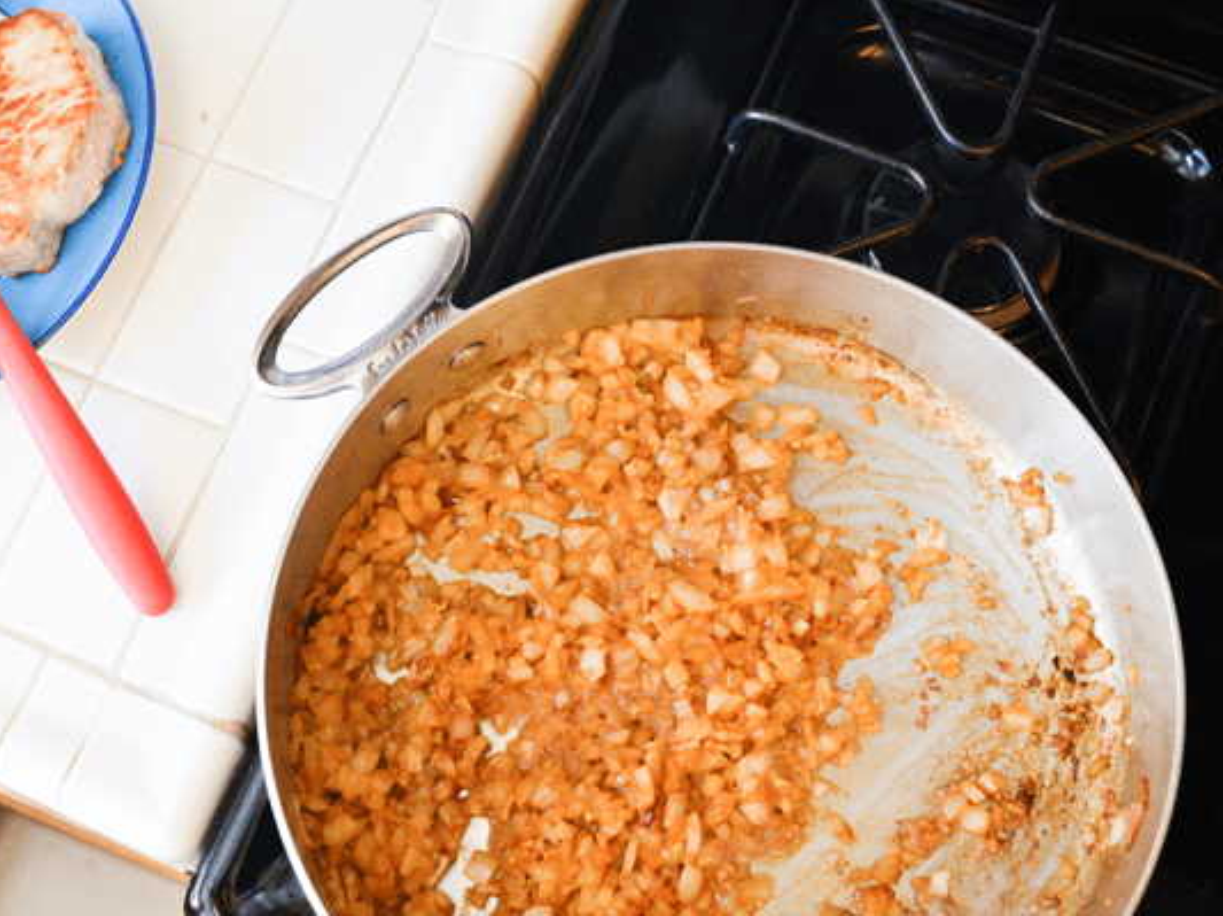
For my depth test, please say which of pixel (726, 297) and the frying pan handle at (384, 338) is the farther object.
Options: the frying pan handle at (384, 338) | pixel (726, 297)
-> pixel (726, 297)
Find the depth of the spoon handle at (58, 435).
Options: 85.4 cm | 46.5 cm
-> 46.5 cm
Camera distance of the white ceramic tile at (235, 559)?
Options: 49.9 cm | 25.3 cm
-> 49.9 cm
